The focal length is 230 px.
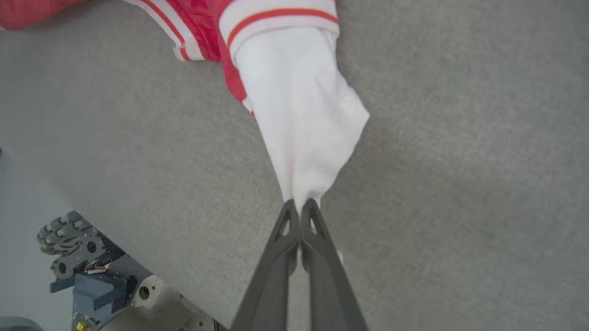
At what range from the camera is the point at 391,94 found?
13.4 centimetres

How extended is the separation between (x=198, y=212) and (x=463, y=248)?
0.574 ft

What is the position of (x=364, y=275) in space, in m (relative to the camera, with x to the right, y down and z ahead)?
(0.044, 0.070, 0.144)

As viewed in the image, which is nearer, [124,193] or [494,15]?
[494,15]

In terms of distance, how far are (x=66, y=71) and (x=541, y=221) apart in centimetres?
35.8

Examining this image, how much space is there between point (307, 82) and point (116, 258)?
0.477 meters

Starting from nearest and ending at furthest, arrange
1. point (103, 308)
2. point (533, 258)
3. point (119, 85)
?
1. point (533, 258)
2. point (119, 85)
3. point (103, 308)

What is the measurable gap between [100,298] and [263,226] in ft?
1.259

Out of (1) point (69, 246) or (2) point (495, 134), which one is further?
(1) point (69, 246)

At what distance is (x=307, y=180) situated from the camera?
0.324 ft

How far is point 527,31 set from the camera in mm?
123

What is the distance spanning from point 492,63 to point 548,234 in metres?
0.102

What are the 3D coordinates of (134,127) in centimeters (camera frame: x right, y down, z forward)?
(-12.4, -2.9, 17.3)

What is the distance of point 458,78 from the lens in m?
0.128

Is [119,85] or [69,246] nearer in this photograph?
[119,85]

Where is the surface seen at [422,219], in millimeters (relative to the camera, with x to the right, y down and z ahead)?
(76, 32, 133)

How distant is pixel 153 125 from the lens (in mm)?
168

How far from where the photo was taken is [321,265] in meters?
0.066

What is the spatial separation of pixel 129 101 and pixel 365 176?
18.2 centimetres

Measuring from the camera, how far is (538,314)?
124 mm

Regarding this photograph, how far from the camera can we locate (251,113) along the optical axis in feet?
0.493

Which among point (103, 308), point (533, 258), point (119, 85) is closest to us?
point (533, 258)

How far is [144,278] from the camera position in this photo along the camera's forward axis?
1.251ft
